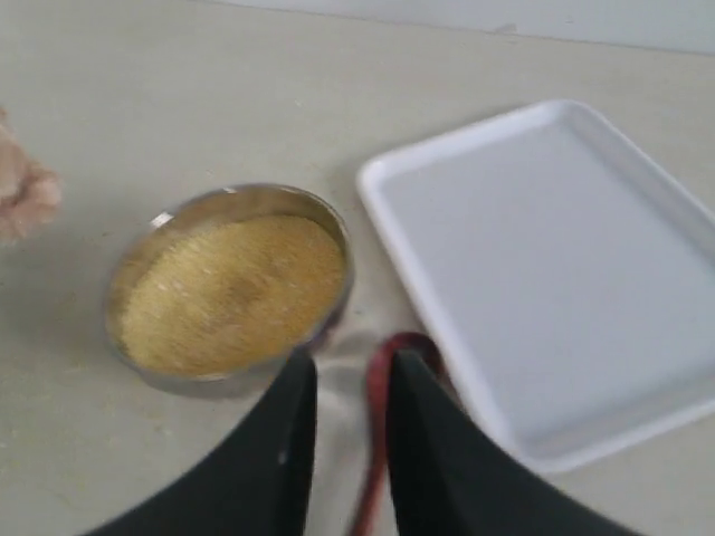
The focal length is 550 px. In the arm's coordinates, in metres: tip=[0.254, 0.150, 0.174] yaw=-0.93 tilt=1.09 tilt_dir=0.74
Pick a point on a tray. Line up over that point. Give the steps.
Tray: pixel (552, 256)
Going straight down, the gripper lands: below the image
Gap right in the image ≈ 0.105 m
Gap up in the image ≈ 0.180 m
Image right, in the arm's axes = (cos(yaw), sin(yaw)) = (cos(-0.93), sin(-0.93)) = (0.598, -0.802)
Image up, in the arm's axes = (-sin(yaw), cos(yaw)) = (0.802, 0.598)
Move = gap right × image right + gap up × image up = 0.105 × (0.598, -0.802) + 0.180 × (0.802, 0.598) = (0.207, 0.023) m
New position = tip + move = (0.254, 0.150) + (0.207, 0.023) = (0.461, 0.173) m
Distance to move = √(0.207² + 0.023²) = 0.208 m
Lined up to begin with (within 0.02 m)? 0.208 ≥ 0.02, so no
